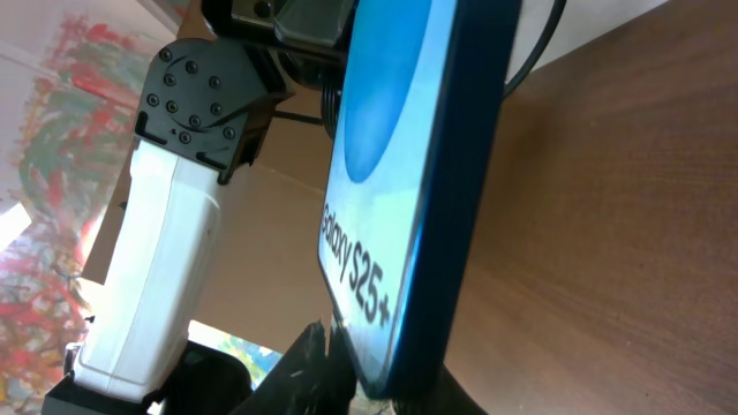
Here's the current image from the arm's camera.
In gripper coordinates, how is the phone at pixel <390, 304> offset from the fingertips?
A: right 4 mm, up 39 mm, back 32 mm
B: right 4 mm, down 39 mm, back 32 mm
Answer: A
